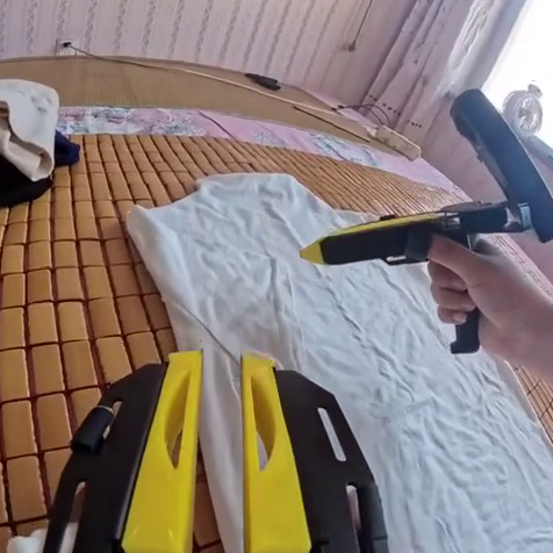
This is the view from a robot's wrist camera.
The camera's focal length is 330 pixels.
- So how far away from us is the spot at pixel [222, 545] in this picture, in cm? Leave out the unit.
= 14.0
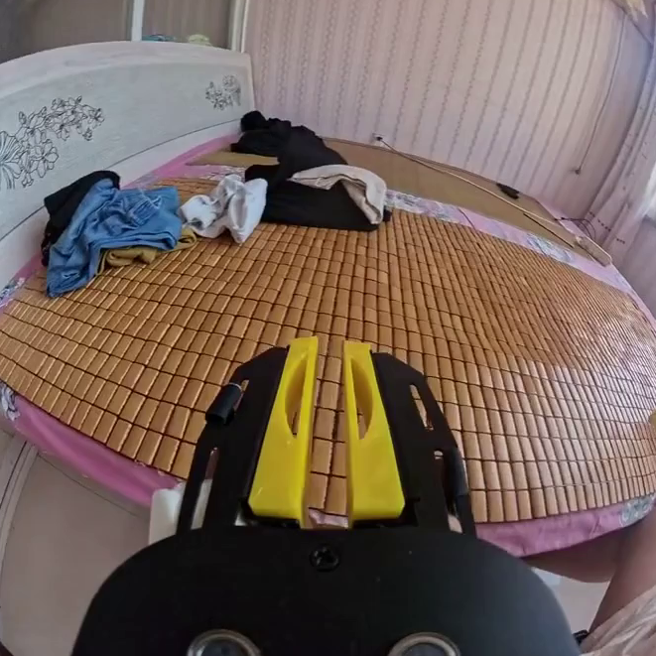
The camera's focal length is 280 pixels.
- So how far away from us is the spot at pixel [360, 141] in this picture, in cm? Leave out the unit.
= 163.0
